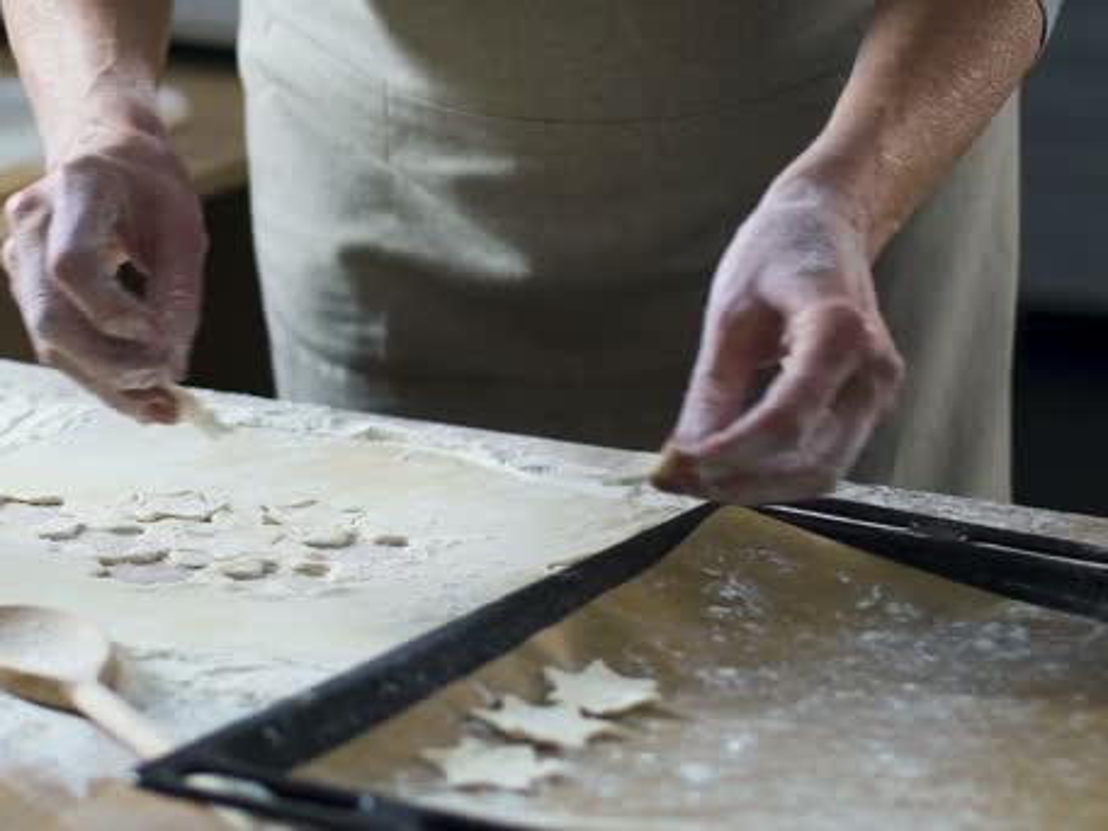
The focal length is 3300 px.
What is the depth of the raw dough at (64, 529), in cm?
156.1
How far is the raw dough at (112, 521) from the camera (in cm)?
156.9
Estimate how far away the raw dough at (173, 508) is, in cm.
159.0
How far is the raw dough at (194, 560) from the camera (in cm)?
152.4
